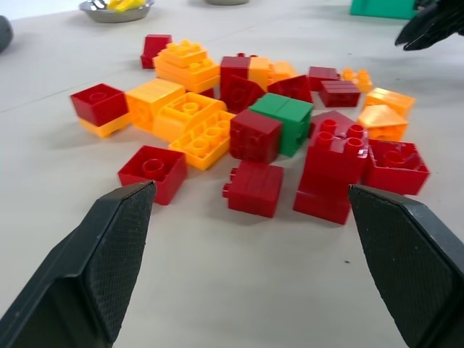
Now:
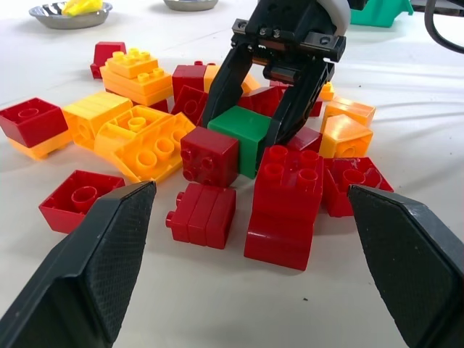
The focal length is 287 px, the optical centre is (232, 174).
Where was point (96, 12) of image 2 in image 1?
[139, 7]
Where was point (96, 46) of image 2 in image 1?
[146, 38]
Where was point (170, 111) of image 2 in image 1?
[217, 98]
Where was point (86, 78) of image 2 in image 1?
[136, 68]
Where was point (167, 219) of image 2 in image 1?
[224, 190]
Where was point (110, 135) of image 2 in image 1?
[167, 117]
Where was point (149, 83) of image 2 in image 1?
[200, 72]
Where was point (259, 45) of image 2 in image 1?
moved
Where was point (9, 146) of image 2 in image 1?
[78, 125]
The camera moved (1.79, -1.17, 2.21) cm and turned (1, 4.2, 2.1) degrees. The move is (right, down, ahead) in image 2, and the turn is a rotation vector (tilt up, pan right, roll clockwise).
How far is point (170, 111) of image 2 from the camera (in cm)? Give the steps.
In image 1: (217, 98)
Lens distortion: small
Without the rotation = (217, 98) rotated by (-1, -4.2, -2.1) degrees = (193, 104)
Shift in x = 193 − 170 = 23 px
Pixels from centre = 193 − 232 = -39 px
Depth = (focal length × move right − pixels from centre × move ahead) / shift = (287 × 1.79 − (-39) × 2.21) / 23 = (513.73 − (-86.19)) / 23 = 599.92 / 23 = 26.1 cm
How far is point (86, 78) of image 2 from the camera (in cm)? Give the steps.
In image 1: (136, 68)
Lens distortion: small
Without the rotation = (136, 68) rotated by (-1, -4.2, -2.1) degrees = (109, 75)
Shift in x = 109 − 86 = 23 px
Pixels from centre = 109 − 232 = -123 px
Depth = (focal length × move right − pixels from centre × move ahead) / shift = (287 × 1.79 − (-123) × 2.21) / 23 = (513.73 − (-271.83)) / 23 = 785.56 / 23 = 34.2 cm
